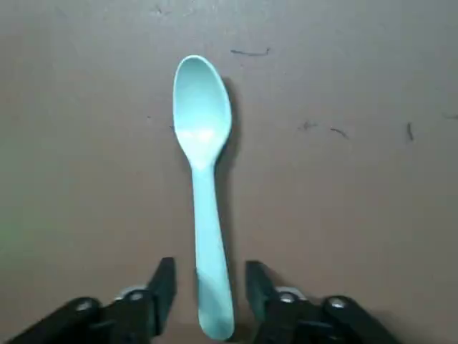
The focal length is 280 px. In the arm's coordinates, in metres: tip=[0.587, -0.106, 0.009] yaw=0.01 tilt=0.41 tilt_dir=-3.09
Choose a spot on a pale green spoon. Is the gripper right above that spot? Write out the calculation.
Pale green spoon: at (203, 180)
Going straight down, the gripper lands at: (214, 270)
Offset right in the picture ~ -0.002 m
Offset up in the picture ~ 0.052 m
Picture right, in the arm's axes = (cos(yaw), sin(yaw)) = (cos(0.01), sin(0.01)) = (1.000, 0.010)
Picture up, in the arm's axes = (-sin(yaw), cos(yaw)) = (-0.010, 1.000)
Move = offset right * picture right + offset up * picture up = -0.002 * (1.000, 0.010) + 0.052 * (-0.010, 1.000) = (-0.003, 0.052) m
Target = tip + move = (0.587, -0.106) + (-0.003, 0.052) = (0.584, -0.054) m
Distance to move = sqrt((-0.003)**2 + 0.052**2) = 0.052 m
Lined up (within 0.02 m)? 0.052 >= 0.02, so no
